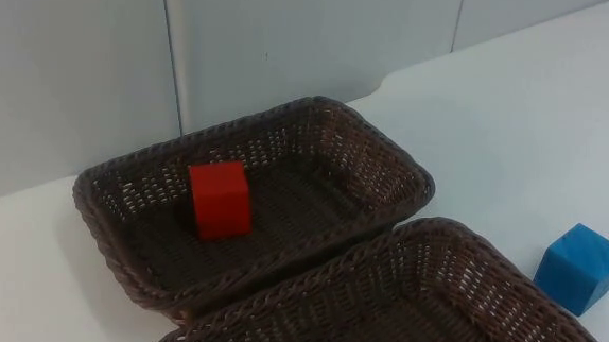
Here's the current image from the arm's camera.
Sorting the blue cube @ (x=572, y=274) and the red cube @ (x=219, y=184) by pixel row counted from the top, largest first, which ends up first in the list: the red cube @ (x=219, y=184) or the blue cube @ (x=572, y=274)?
The blue cube.
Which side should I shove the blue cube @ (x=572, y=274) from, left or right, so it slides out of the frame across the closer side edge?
Left.
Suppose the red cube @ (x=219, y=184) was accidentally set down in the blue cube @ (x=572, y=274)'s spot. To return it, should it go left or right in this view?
Left.
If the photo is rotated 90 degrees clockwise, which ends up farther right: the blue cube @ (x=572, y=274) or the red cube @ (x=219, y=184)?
The red cube.
